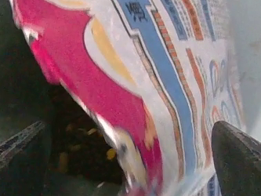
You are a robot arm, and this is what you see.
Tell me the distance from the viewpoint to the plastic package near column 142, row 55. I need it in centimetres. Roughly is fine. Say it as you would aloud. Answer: sixteen centimetres
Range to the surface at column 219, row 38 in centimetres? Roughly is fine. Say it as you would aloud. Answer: twenty-five centimetres
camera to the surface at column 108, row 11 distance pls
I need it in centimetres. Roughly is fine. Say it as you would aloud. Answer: fifteen centimetres
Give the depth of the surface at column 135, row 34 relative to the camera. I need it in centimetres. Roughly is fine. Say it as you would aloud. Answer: sixteen centimetres
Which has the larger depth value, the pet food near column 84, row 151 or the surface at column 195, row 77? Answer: the pet food near column 84, row 151
